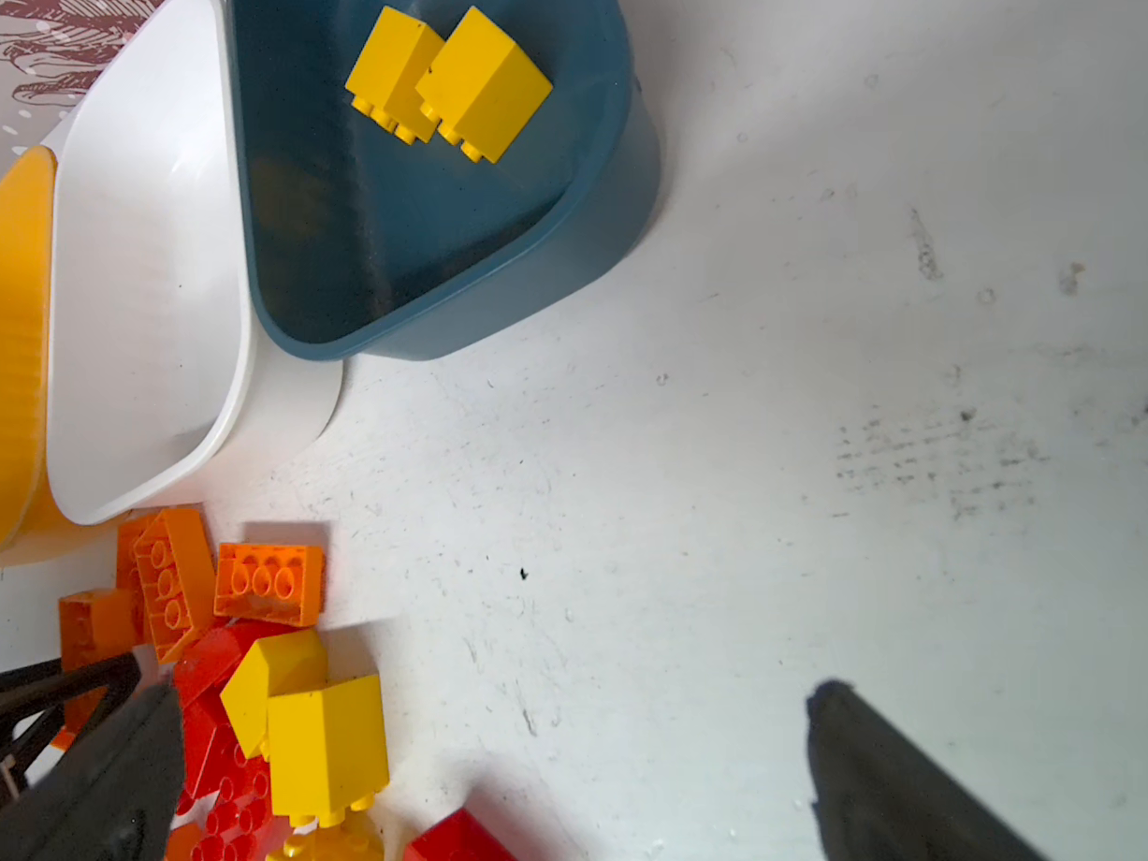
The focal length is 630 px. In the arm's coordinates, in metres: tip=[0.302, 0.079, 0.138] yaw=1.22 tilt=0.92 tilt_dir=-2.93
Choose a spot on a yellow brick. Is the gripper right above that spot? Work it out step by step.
Yellow brick: pixel (483, 88)
Where the gripper would land: (726, 625)
Offset right in the picture ≈ -0.061 m
Offset up in the picture ≈ 0.181 m
Picture right, in the arm's axes = (cos(yaw), sin(yaw)) = (cos(1.22), sin(1.22)) = (0.344, 0.939)
Picture up, in the arm's axes = (-sin(yaw), cos(yaw)) = (-0.939, 0.344)
Move = offset right · picture right + offset up · picture up = -0.061 · (0.344, 0.939) + 0.181 · (-0.939, 0.344) = (-0.191, 0.005) m
New position = tip + move = (0.302, 0.079) + (-0.191, 0.005) = (0.111, 0.084) m
Distance to move = √((-0.191)² + 0.005²) = 0.191 m
Lined up (within 0.02 m)? 0.191 ≥ 0.02, so no
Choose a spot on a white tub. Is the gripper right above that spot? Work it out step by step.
White tub: pixel (183, 403)
Where the gripper would land: (726, 625)
Offset right in the picture ≈ -0.298 m
Offset up in the picture ≈ 0.099 m
Picture right, in the arm's axes = (cos(yaw), sin(yaw)) = (cos(1.22), sin(1.22)) = (0.344, 0.939)
Picture up, in the arm's axes = (-sin(yaw), cos(yaw)) = (-0.939, 0.344)
Move = offset right · picture right + offset up · picture up = -0.298 · (0.344, 0.939) + 0.099 · (-0.939, 0.344) = (-0.195, -0.246) m
New position = tip + move = (0.302, 0.079) + (-0.195, -0.246) = (0.107, -0.167) m
Distance to move = √((-0.195)² + (-0.246)²) = 0.314 m
Lined up (within 0.02 m)? 0.314 ≥ 0.02, so no
